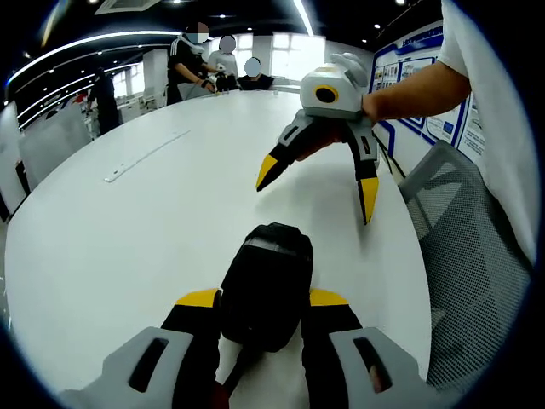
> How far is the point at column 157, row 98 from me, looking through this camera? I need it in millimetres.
3598 millimetres.
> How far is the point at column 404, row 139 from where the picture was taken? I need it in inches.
80 inches.
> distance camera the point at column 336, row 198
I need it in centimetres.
Its depth is about 28 centimetres.
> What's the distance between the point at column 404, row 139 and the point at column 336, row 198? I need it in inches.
The distance is about 112 inches.
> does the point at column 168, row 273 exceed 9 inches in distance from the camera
No
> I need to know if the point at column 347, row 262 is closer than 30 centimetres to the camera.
Yes
